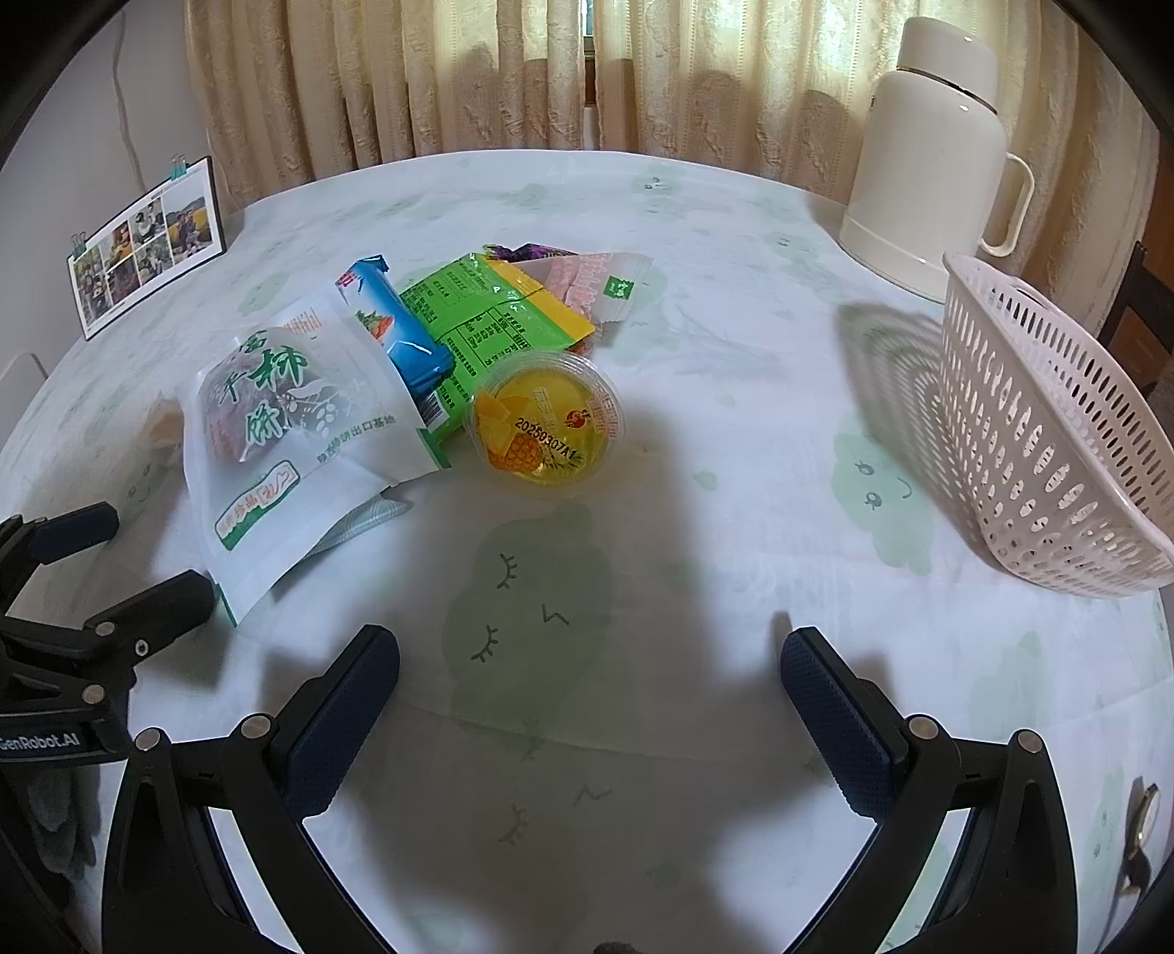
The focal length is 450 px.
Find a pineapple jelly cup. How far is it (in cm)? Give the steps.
Position in the image: (544, 426)
Edge pixels: (476, 389), (610, 441)
Apparent size = √((610 - 476)² + (441 - 389)²) = 144 px
True size ≈ 4.2 cm
Distance = focal length × true size / apparent size = 450 × 4.2 / 144 = 13.1 cm
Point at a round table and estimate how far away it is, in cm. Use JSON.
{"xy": [734, 456], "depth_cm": 15.2}
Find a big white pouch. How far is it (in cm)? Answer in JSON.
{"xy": [294, 426], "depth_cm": 10.7}
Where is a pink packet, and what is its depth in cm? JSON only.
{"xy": [595, 283], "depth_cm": 16.0}
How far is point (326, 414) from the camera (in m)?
0.11
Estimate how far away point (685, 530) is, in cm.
13.3
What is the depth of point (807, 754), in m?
0.09
